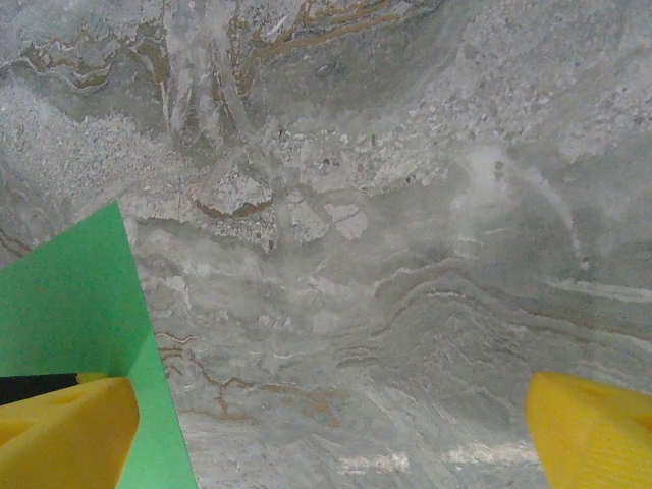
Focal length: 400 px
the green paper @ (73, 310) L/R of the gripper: left
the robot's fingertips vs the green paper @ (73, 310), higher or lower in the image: lower
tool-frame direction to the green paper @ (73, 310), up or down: down
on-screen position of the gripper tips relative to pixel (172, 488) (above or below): above
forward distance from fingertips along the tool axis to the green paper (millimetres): 116
